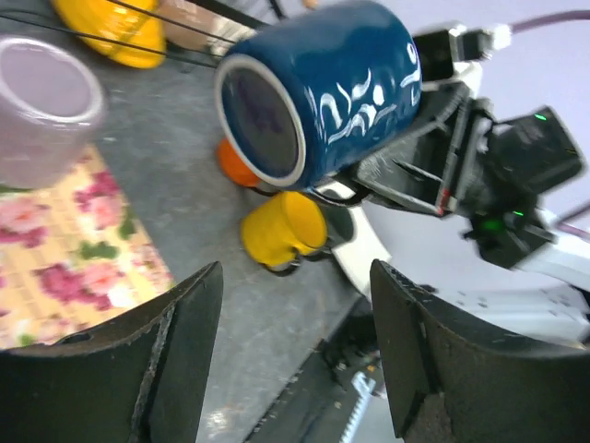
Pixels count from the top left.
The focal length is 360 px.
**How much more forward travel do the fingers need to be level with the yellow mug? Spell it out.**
twenty centimetres

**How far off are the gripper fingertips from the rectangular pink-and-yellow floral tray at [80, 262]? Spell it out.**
twenty-five centimetres

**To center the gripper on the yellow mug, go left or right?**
left

